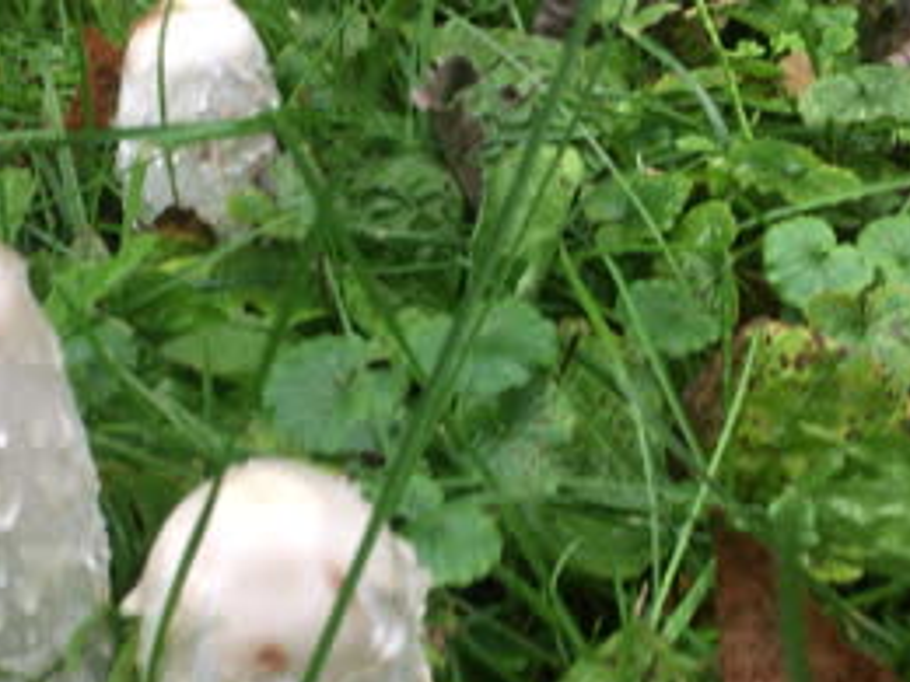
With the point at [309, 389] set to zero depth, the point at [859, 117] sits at 8.5 centimetres.
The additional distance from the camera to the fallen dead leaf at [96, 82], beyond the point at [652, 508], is 15.6 centimetres.
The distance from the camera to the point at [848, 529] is 45.0 centimetres.
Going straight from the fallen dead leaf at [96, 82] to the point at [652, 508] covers 22.1 centimetres.
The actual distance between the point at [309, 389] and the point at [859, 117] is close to 16.2 centimetres.
